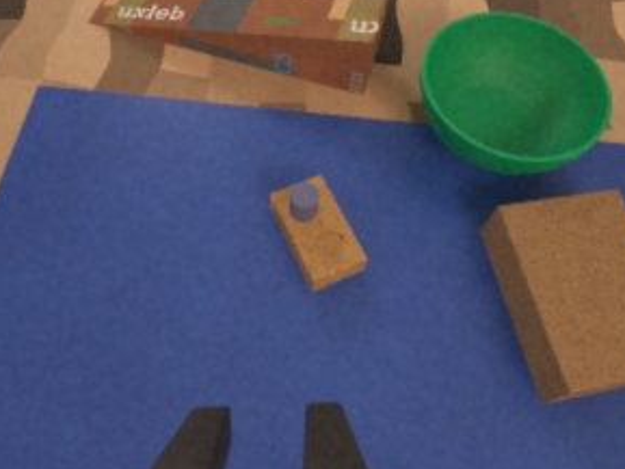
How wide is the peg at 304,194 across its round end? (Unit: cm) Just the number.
1.7
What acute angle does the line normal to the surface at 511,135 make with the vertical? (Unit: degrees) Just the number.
0
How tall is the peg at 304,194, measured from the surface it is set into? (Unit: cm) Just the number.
1.8
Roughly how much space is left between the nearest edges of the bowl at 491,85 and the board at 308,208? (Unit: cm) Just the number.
7.5
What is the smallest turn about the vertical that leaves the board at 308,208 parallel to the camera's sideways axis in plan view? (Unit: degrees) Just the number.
65
